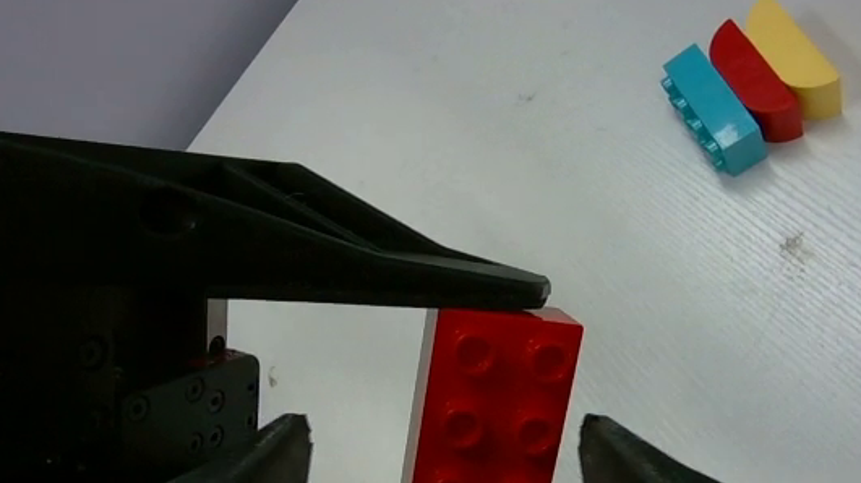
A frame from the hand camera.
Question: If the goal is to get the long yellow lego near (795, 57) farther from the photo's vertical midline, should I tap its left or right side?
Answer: left

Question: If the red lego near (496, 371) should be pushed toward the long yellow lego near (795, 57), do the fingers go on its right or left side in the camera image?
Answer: left

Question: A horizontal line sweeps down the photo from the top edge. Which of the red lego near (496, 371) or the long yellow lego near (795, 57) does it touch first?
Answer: the long yellow lego

